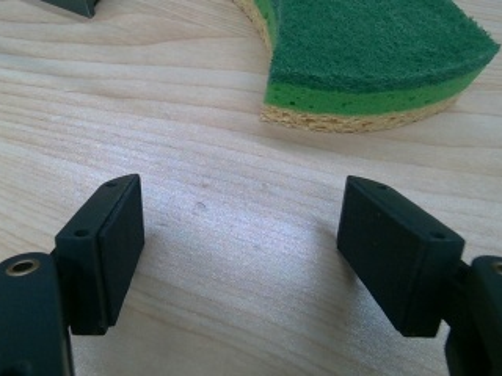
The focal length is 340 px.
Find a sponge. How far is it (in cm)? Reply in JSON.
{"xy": [371, 54], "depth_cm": 10.8}
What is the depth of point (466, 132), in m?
0.128
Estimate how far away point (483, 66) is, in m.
0.112
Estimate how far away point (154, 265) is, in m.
0.103
